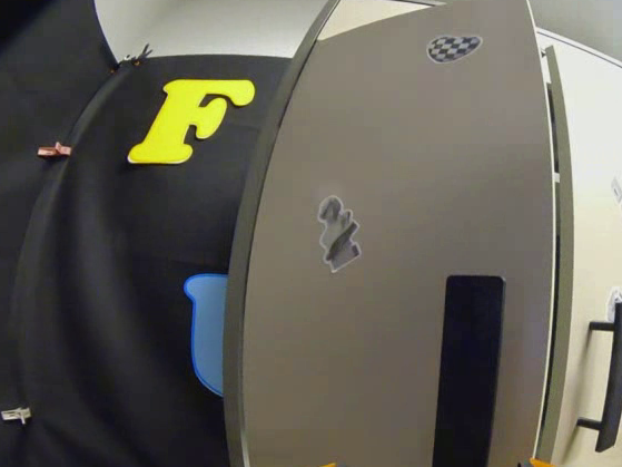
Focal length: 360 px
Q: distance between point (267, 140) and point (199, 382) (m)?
Roughly 0.673m.
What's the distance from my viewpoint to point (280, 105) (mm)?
Roughly 423mm.
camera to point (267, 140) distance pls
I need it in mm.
Roughly 413mm.
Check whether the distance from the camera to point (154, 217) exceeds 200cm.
No.
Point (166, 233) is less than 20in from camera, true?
No.
